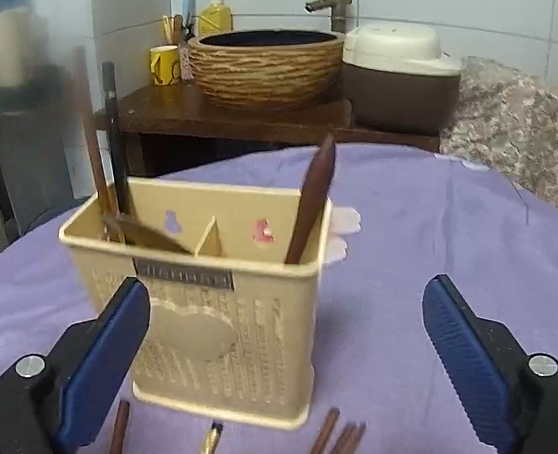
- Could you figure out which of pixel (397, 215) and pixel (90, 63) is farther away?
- Pixel (90, 63)
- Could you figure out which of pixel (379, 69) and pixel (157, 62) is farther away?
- Pixel (157, 62)
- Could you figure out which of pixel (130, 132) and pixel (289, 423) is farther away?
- Pixel (130, 132)
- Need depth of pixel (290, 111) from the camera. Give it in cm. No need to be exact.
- 87 cm
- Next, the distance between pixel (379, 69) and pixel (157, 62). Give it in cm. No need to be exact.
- 69 cm
